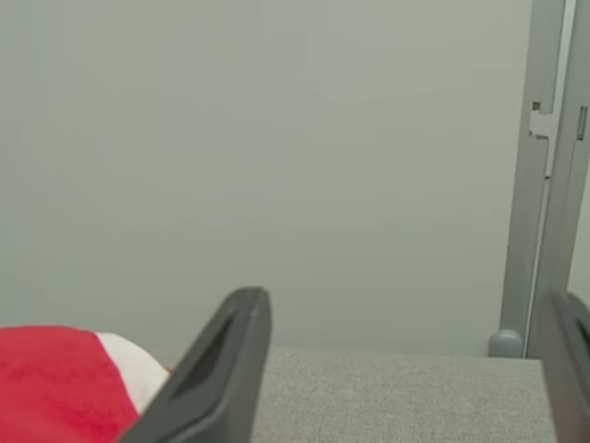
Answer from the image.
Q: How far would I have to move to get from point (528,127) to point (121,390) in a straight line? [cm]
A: Roughly 54 centimetres.
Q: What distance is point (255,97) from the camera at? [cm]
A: Roughly 72 centimetres.
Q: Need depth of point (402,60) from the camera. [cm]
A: Roughly 68 centimetres.
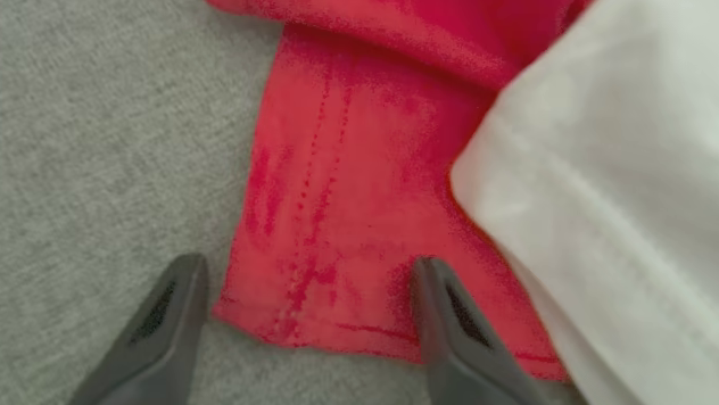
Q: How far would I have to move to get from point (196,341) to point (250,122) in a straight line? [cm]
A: Roughly 5 centimetres.
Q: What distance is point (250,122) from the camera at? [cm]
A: Roughly 12 centimetres.
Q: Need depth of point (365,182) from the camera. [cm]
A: Roughly 12 centimetres.
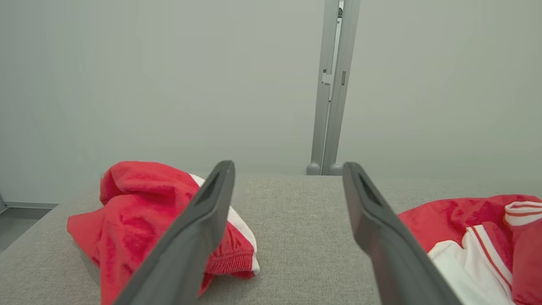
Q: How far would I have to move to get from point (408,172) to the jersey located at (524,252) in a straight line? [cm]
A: Roughly 57 centimetres.
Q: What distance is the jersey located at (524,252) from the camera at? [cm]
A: Roughly 23 centimetres.
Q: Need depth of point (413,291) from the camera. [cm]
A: Roughly 6 centimetres.
